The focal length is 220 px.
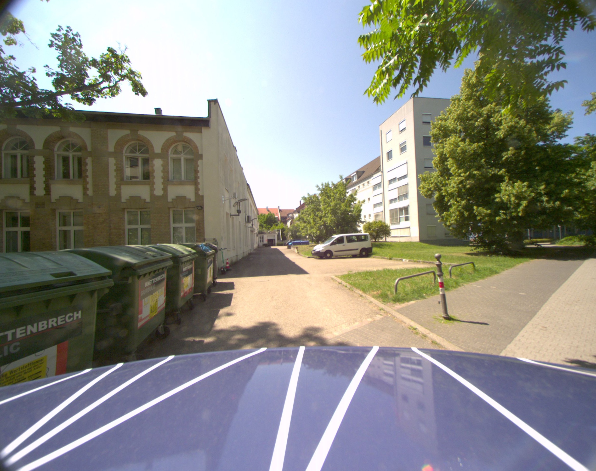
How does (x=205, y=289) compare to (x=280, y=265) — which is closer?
(x=205, y=289)

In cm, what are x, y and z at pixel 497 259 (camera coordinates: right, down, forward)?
(1131, 134, 1204)

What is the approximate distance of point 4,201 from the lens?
396 inches

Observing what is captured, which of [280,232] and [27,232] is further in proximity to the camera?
[280,232]

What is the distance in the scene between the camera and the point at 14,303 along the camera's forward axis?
1.45 metres

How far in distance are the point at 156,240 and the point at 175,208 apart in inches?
70.7

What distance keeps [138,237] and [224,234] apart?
4103 millimetres

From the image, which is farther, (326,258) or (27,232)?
(326,258)

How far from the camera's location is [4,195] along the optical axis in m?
10.2

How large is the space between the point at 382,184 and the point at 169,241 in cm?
3345

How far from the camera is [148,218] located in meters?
11.6

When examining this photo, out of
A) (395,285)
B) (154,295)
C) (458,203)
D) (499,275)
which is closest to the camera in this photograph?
(154,295)

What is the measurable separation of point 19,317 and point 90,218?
40.1ft

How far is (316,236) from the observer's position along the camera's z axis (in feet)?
84.3

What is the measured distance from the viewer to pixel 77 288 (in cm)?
186

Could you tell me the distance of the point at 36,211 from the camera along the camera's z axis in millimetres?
10303

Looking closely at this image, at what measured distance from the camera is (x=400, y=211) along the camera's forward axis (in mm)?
32453

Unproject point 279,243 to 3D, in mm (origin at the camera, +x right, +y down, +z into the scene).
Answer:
(-5455, 2505, 65757)

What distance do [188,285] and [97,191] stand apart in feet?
32.0

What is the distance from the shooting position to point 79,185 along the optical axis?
1058 cm

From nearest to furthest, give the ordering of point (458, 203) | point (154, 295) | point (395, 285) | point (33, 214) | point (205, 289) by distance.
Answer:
point (154, 295)
point (205, 289)
point (395, 285)
point (33, 214)
point (458, 203)

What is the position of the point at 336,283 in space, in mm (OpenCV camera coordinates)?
(1316, 1640, 7390)

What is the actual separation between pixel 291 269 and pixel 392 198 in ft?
91.1
